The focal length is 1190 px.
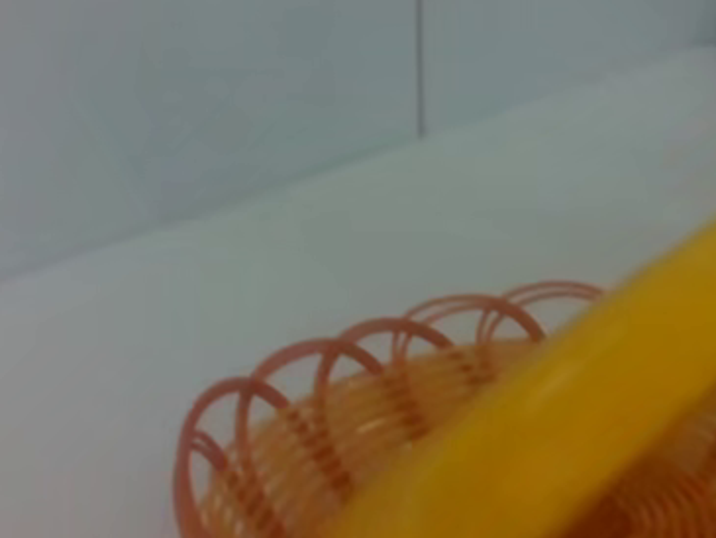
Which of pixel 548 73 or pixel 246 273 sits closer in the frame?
pixel 246 273

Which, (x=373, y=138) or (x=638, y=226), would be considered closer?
(x=638, y=226)

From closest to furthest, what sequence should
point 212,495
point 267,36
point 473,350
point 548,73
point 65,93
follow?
point 212,495 < point 473,350 < point 65,93 < point 267,36 < point 548,73

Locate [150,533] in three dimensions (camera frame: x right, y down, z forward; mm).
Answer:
(-57, 72, 327)

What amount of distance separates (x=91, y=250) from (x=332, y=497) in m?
0.255

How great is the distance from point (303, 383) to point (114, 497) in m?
0.083

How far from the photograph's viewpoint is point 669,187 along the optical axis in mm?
593

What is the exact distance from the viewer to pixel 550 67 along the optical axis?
29.89 inches

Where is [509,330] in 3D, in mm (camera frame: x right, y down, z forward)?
(54, 22, 438)

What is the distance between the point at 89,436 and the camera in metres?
0.375

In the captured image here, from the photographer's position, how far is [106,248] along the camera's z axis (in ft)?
1.740

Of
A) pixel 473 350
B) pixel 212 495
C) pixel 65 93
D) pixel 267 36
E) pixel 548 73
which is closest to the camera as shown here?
pixel 212 495

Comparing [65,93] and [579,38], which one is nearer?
[65,93]

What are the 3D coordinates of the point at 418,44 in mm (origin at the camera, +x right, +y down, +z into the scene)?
(34, -124, 654)

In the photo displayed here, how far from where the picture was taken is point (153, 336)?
444 millimetres

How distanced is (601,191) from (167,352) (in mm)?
253

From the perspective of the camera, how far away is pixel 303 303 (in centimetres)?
46.9

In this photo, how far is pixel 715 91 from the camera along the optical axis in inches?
30.26

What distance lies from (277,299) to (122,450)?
4.78 inches

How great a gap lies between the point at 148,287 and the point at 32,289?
0.048 meters

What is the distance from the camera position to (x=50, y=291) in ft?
1.594

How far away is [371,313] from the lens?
46.0 cm

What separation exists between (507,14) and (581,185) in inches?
6.12
